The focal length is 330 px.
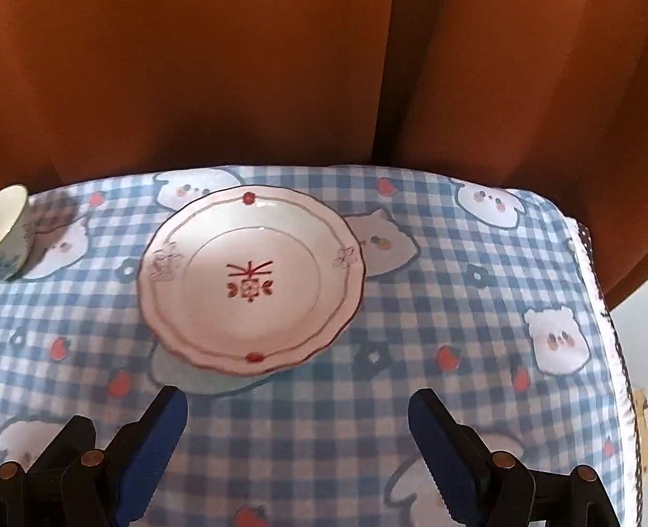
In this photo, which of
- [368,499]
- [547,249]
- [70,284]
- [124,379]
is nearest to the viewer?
[368,499]

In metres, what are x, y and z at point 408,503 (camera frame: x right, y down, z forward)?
(0.063, 0.161, 0.174)

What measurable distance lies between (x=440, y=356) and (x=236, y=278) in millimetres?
179

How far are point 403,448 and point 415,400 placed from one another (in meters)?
0.133

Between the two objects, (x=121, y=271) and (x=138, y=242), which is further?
(x=138, y=242)

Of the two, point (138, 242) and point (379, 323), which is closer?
point (379, 323)

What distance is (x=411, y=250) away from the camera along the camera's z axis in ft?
1.006

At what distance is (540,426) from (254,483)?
242 millimetres

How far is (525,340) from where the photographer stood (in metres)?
0.262

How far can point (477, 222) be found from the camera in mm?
342

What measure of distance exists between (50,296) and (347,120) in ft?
1.138

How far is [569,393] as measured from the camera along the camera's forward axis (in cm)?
23.2

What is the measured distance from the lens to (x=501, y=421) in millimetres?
214

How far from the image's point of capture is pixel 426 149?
0.350 meters

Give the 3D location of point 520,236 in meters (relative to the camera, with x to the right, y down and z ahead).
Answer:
(0.237, -0.040, 0.342)

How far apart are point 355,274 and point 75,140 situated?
0.350 metres

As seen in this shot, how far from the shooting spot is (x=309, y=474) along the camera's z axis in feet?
0.599

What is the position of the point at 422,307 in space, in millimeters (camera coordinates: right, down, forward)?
(86, 36, 270)

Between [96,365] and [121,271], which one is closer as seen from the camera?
[96,365]

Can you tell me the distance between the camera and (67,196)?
0.315m

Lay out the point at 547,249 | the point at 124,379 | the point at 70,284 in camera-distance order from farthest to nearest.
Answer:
the point at 547,249 → the point at 70,284 → the point at 124,379

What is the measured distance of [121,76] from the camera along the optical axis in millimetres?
233

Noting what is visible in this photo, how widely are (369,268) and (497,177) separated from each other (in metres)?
0.245
